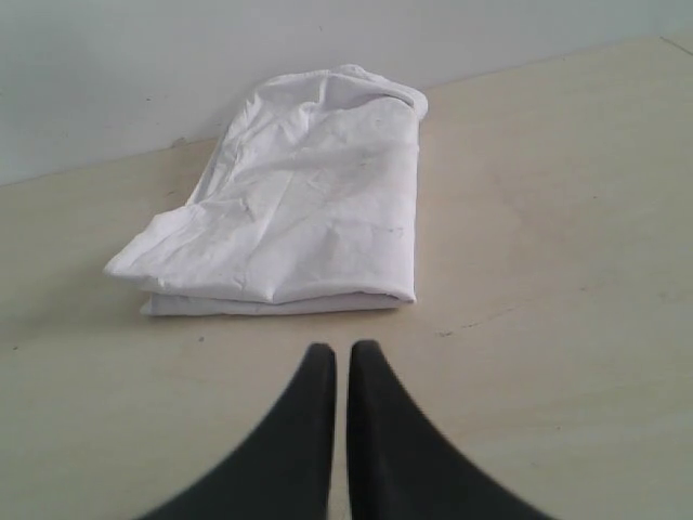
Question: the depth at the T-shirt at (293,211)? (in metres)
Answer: about 0.453 m

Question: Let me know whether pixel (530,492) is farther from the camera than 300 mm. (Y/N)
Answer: N

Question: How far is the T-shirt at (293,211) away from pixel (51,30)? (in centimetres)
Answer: about 36.6 cm

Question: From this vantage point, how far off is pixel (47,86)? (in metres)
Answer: about 0.628 m

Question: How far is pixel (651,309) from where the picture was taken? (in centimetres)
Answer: about 32.0 cm

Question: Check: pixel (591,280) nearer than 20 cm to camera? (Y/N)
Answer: N

